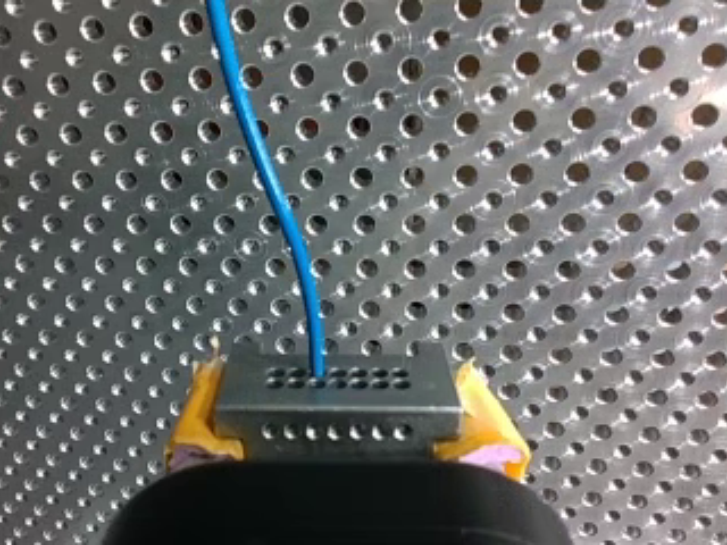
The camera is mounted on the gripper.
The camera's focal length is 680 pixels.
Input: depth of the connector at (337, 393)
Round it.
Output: Its depth is about 5 inches.
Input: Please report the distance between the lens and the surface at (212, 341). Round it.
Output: It's about 12 inches away.
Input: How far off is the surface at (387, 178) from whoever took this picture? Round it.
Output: 11 inches.
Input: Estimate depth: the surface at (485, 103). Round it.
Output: Looks like 10 inches.
